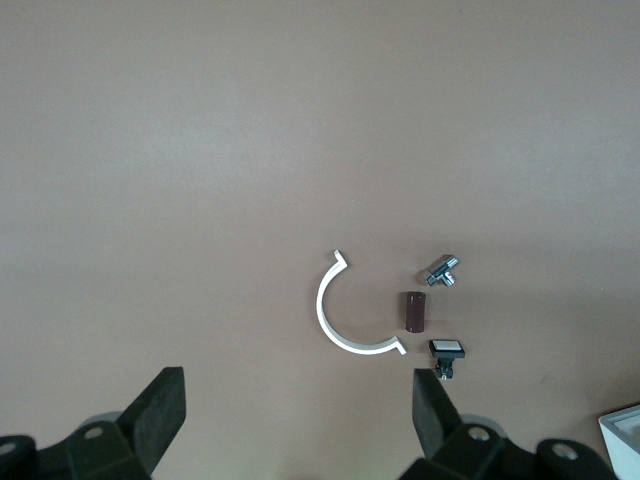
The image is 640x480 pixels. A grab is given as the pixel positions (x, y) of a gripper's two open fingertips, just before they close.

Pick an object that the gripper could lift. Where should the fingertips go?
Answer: [[432, 258], [453, 287]]

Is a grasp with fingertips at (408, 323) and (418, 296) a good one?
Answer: No

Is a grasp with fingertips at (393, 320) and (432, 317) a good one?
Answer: Yes

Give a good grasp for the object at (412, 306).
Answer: [[399, 309], [428, 310]]

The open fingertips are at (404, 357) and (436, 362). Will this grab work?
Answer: No

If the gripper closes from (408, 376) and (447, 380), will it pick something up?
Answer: No

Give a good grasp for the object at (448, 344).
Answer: [[434, 375], [458, 335]]

